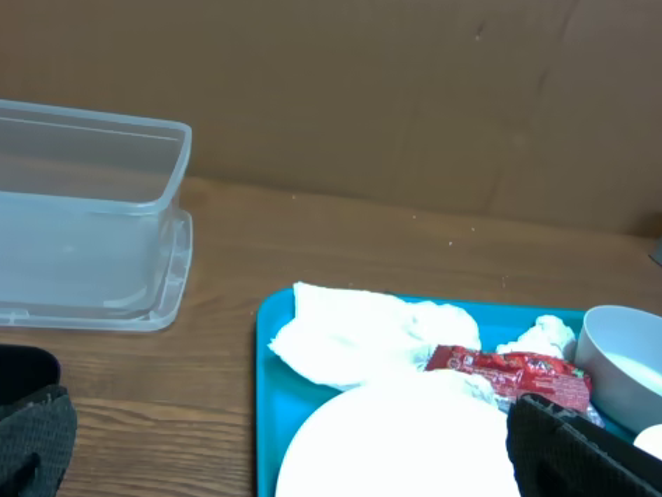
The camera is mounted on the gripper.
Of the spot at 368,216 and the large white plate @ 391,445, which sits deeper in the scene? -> the spot at 368,216
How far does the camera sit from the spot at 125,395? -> 28.0 cm
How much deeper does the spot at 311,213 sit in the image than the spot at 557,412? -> 48.0 cm
